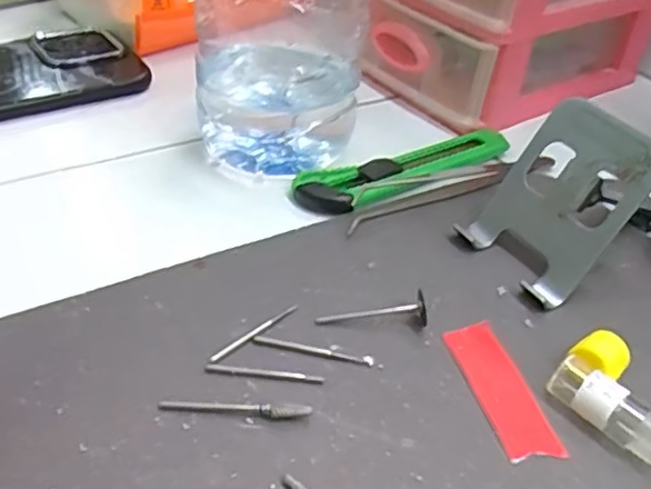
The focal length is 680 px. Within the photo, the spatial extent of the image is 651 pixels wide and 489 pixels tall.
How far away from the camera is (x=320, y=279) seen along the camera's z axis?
291mm

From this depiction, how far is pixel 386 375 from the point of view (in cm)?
25.5

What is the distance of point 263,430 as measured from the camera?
0.754 feet

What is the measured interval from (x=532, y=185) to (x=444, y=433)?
0.132m

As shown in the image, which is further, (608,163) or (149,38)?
(149,38)

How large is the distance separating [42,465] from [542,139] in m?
0.242

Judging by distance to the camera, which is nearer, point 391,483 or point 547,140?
point 391,483

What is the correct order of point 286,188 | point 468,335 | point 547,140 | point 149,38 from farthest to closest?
point 149,38 → point 286,188 → point 547,140 → point 468,335

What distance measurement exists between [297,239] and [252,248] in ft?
0.069

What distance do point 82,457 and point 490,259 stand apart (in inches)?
7.49

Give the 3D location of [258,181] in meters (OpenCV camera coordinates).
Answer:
(-0.035, -0.032, 0.351)

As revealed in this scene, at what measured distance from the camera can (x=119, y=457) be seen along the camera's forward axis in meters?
0.217

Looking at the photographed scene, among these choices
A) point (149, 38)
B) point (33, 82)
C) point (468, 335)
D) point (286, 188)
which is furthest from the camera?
point (149, 38)

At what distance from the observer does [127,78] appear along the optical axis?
40.5cm

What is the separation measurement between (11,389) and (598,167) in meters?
0.244

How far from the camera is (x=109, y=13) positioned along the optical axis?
44.5 centimetres

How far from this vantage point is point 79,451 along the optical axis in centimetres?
21.8

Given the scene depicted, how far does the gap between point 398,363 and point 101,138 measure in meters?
0.241

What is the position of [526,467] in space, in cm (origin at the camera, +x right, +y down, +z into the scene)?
(6.7, 7.5, 22.9)

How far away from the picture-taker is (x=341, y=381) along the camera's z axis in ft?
0.823

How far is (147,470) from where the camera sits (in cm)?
21.4

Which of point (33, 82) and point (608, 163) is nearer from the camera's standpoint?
point (608, 163)

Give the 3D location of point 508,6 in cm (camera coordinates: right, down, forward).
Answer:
(9.7, -12.7, 36.3)
